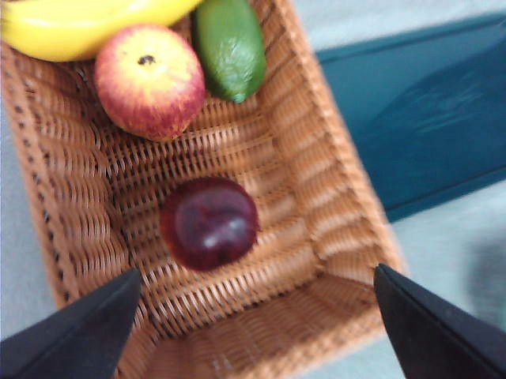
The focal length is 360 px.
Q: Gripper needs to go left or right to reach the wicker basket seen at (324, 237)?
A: right
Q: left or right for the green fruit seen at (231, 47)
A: left
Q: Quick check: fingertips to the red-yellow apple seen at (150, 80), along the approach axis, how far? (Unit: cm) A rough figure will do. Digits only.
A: 12
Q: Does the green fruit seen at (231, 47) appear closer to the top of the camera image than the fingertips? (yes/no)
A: Yes
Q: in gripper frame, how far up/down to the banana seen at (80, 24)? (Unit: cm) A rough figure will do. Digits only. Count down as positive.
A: -9
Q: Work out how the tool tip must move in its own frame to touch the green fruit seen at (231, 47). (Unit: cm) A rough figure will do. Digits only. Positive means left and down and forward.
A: (2, -8, 16)
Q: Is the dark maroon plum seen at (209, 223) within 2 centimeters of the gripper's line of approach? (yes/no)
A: No
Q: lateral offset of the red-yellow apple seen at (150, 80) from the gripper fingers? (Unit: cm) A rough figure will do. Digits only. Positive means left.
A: 7
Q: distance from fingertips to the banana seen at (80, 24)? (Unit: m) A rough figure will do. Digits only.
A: 0.20
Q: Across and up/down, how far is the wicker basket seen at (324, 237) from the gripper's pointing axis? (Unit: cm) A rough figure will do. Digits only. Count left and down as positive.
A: (-5, 5)
